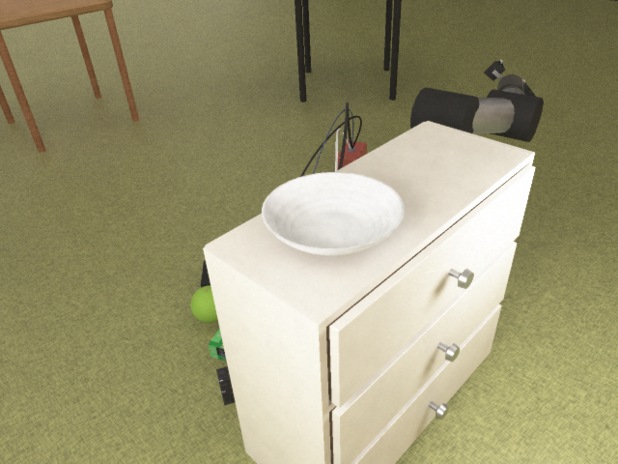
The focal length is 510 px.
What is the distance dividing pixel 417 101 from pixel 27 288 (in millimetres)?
1022

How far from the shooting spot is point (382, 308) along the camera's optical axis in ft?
1.864

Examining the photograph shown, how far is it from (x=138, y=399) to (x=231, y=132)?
1.202m

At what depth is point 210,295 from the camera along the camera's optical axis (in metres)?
1.090

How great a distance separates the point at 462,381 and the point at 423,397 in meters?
0.167

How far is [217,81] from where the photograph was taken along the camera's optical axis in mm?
2432

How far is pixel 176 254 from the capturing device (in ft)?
4.378

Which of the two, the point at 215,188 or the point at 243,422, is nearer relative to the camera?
the point at 243,422

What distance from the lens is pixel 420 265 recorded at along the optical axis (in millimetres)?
597

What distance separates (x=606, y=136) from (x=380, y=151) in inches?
53.72

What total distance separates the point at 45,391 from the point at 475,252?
85.0 cm

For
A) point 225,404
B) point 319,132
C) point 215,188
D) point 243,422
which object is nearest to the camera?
point 243,422

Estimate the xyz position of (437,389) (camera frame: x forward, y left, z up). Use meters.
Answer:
(0.843, -0.215, -0.261)

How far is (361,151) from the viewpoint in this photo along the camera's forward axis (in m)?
1.466

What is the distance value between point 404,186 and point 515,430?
0.497 m

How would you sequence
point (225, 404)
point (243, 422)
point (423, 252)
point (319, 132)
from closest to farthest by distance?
point (423, 252) → point (243, 422) → point (225, 404) → point (319, 132)

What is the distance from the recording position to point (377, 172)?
0.746m

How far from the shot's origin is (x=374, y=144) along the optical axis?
1.809m

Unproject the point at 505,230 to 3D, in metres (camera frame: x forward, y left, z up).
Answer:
(0.780, -0.302, 0.002)

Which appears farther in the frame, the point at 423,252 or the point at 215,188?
the point at 215,188

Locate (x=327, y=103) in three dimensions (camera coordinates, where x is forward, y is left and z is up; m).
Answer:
(2.140, -0.080, 0.541)

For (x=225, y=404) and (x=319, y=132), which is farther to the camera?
(x=319, y=132)

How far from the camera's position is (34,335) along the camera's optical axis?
3.667 ft
